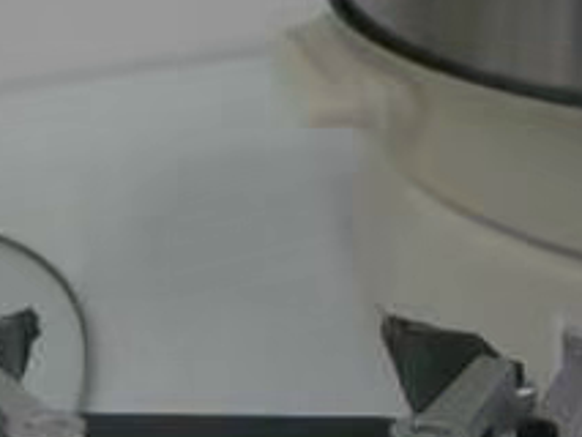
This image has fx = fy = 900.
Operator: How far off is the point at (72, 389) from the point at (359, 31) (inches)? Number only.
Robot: 7.9
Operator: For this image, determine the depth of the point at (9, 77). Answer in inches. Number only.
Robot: 26.3
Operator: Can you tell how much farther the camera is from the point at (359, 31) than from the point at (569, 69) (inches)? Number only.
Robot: 2.5
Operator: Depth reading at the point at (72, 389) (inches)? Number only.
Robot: 15.8
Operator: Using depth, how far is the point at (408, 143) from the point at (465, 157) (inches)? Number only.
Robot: 1.0
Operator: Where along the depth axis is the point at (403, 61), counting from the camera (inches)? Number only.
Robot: 12.5
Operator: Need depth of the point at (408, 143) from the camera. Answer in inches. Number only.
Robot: 13.5
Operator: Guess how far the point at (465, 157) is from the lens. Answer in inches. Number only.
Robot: 12.8
